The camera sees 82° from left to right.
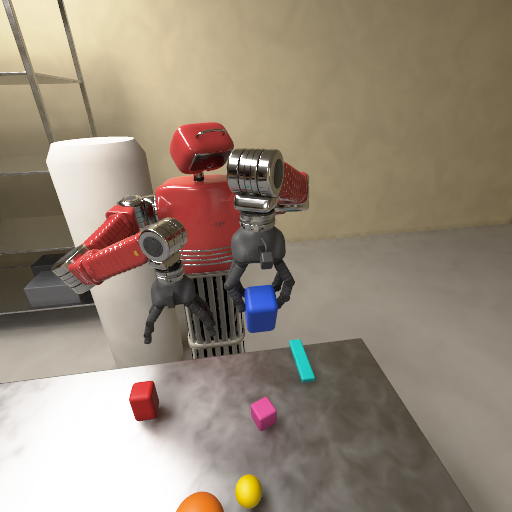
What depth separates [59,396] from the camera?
2.709 ft

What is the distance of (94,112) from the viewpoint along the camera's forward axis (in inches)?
108.99

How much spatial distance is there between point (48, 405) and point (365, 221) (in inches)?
140.78

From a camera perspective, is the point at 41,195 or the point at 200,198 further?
the point at 41,195

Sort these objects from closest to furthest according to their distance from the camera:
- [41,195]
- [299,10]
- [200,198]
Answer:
1. [200,198]
2. [299,10]
3. [41,195]

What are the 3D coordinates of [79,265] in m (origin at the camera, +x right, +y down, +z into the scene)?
(-0.395, 0.021, 0.662)

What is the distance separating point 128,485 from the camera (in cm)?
62.8

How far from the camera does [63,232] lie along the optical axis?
7.279ft

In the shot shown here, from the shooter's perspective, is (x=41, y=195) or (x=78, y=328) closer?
(x=78, y=328)

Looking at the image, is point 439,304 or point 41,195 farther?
point 41,195

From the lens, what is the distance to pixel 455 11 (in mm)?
2803

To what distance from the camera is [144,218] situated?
3.445ft

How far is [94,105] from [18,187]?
1156 millimetres

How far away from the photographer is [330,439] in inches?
27.59

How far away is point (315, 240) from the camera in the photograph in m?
3.71

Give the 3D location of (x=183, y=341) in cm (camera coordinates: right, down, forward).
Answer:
(-53.9, 63.5, 219.8)

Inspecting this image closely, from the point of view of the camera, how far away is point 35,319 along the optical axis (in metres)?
2.48

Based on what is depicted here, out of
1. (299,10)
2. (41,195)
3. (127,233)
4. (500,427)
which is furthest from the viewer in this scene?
(41,195)

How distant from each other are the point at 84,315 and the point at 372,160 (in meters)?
3.30

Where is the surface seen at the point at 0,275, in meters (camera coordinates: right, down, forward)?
(-2.260, 0.172, 2.616)

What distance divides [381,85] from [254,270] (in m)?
2.29

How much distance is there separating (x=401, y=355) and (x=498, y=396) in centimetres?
53.3

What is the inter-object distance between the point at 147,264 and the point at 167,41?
2.19 m
